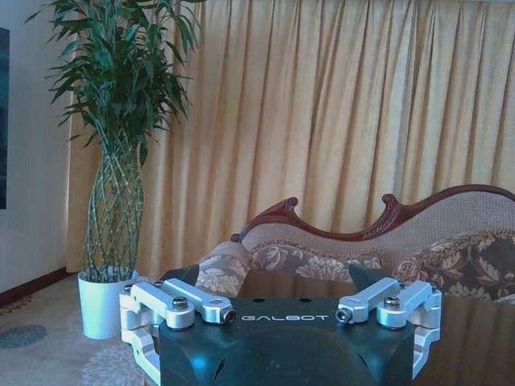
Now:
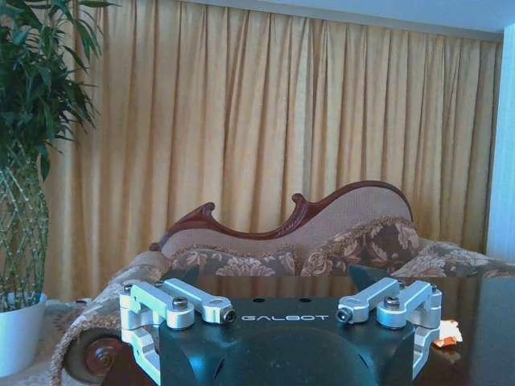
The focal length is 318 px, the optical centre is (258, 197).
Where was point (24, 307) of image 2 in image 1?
[119, 281]
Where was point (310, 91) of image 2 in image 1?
[409, 81]
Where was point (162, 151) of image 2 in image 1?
[248, 143]
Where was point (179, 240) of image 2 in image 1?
[259, 233]
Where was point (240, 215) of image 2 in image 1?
[322, 213]
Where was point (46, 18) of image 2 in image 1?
[152, 15]
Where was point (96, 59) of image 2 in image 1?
[192, 52]
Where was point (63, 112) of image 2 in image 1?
[161, 103]
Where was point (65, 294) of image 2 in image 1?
[153, 273]
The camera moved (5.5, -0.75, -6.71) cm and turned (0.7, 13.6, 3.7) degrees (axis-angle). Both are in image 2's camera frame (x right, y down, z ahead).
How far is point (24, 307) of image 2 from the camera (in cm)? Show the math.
In image 1: (119, 281)
Lens distortion: small
Without the rotation = (119, 281) rotated by (-0.7, -13.6, -3.7) degrees = (23, 311)
Parallax in y = 311 - 307 = 4 px, too small to triangulate
Estimated depth ≈ 168.8 cm
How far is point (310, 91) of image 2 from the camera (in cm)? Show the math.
In image 1: (409, 81)
Lens distortion: small
Without the rotation = (409, 81) rotated by (-0.7, -13.6, -3.7) degrees = (317, 87)
Parallax in x = 317 - 310 = 7 px, too small to triangulate
Estimated depth ≈ 255.1 cm
